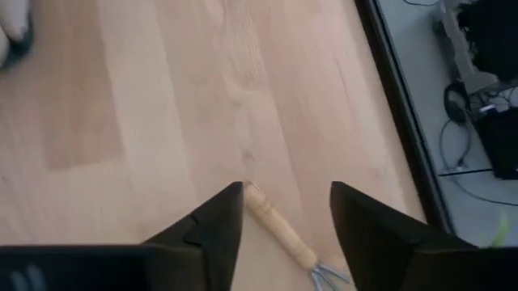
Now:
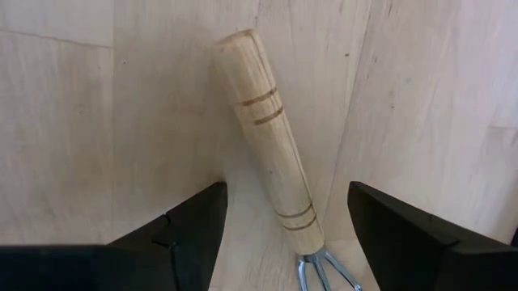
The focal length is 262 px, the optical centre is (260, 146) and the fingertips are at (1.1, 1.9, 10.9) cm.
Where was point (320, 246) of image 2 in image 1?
[315, 260]
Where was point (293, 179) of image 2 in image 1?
[289, 232]
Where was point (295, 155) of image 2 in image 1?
[286, 222]
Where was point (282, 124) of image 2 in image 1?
[277, 212]
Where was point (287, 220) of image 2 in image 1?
[292, 251]
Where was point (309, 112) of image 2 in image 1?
[284, 206]
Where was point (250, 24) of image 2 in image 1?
[248, 179]
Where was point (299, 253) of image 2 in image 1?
[305, 267]
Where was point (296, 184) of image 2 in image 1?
[293, 232]
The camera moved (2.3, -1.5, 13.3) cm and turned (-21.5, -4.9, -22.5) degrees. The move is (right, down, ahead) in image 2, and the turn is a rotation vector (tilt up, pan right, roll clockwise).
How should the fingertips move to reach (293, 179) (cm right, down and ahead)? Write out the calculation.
Same point in image 1: (289, 232)
Lens distortion: small
With the camera's turn undone = (289, 232) rotated by (21.5, 4.9, 22.5) degrees = (294, 142)
Shift in y = 142 - 179 = -37 px
Pixels from centre = 142 - 146 = -4 px
Depth = (focal length * move down - pixels from centre * move ahead) / shift = (262 * (-1.5) - (-4) * 13.3) / (-37) = (-393 - (-53.2)) / (-37) = -339.8 / (-37) = 9.2 cm
Right of the camera = (x - centre x) * depth / focal length = (293 - 260) * 9.2 / 262 = 1.2 cm
Down from the camera = (y - centre y) * depth / focal length = (179 - 146) * 9.2 / 262 = 1.2 cm
Offset = (right, down, depth) - fingertips = (1.2, 1.2, 9.2) - (1.1, 1.9, 10.9) = (0.1, -0.7, -1.7) cm
Is that point where the fingertips would close? maybe
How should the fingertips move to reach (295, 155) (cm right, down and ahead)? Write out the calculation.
Same point in image 1: (286, 222)
Lens distortion: small, but there's too little parallax to triangulate reliably
Depth: about 9.8 cm
Right of the camera = (x - centre x) * depth / focal length = (295 - 260) * 9.8 / 262 = 1.3 cm
Down from the camera = (y - centre y) * depth / focal length = (155 - 146) * 9.8 / 262 = 0.3 cm
Offset = (right, down, depth) - fingertips = (1.3, 0.3, 9.8) - (1.1, 1.9, 10.9) = (0.2, -1.6, -1.1) cm
Is that point where the fingertips would close? no
